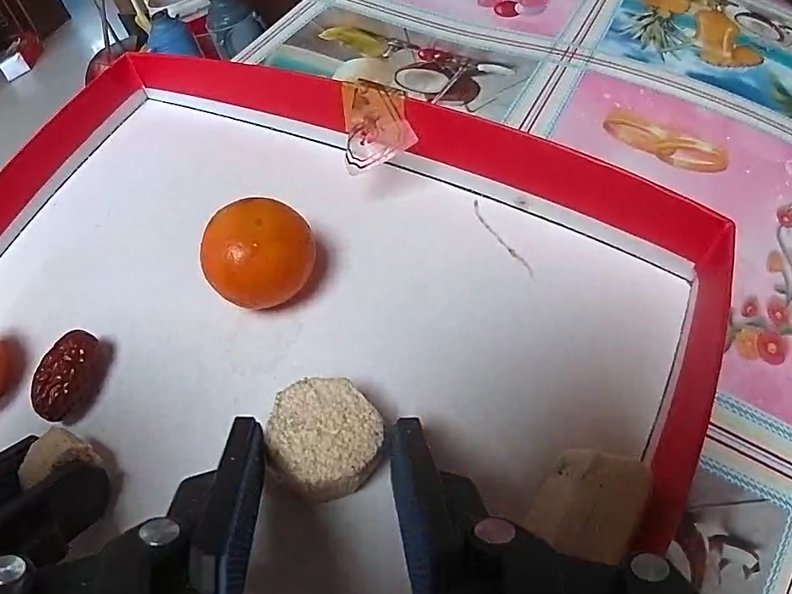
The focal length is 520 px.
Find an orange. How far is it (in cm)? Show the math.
Location: (258, 253)
Endpoints: (208, 223), (306, 282)
Size in the image = √((306 − 208)² + (282 − 223)²) = 114 px
Physical size ≈ 3.2 cm
Distance from the camera = focal length × physical size ÷ size in the image = 520 × 3.2 ÷ 114 = 14.6 cm
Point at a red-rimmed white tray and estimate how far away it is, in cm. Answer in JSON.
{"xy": [509, 291], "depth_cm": 14.7}
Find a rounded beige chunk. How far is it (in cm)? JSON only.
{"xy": [325, 433], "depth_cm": 11.7}
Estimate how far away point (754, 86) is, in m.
0.17
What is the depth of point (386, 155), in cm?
15.7
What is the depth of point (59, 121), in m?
0.21
